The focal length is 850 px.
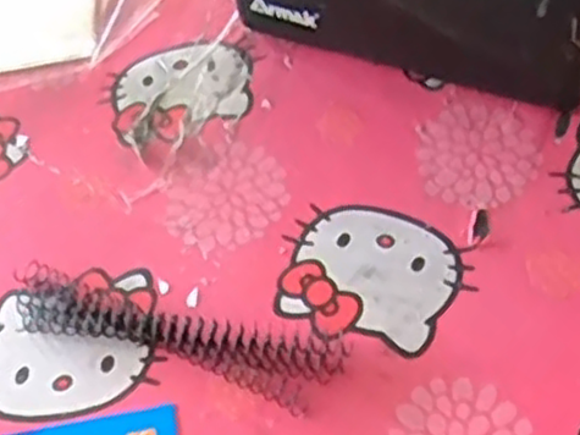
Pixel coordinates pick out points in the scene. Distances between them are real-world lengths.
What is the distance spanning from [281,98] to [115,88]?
0.099 metres

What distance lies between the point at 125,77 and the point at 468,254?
228mm

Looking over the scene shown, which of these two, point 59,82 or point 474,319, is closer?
point 474,319

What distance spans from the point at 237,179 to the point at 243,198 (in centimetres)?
1.4

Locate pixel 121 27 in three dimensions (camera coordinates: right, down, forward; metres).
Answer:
(-0.101, -0.114, 0.512)

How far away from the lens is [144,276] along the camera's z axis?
415 mm

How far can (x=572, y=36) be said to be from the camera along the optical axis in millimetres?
404

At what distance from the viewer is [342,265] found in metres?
0.406

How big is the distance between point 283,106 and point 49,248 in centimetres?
14.4

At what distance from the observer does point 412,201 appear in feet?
1.392

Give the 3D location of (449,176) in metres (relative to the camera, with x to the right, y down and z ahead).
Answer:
(0.082, -0.021, 0.430)

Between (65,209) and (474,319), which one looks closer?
(474,319)

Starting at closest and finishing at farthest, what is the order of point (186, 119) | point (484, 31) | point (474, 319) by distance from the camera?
point (474, 319) < point (484, 31) < point (186, 119)

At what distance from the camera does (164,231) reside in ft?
1.411

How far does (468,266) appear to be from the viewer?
397mm

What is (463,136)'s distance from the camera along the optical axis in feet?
1.458

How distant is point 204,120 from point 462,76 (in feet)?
0.469

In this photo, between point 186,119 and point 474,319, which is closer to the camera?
point 474,319

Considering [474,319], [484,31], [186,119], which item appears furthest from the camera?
[186,119]

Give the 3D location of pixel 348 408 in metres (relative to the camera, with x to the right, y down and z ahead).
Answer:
(0.025, 0.081, 0.361)

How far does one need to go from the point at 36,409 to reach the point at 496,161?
0.820 ft

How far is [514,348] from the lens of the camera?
0.370 meters

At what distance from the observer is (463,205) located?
41.9cm
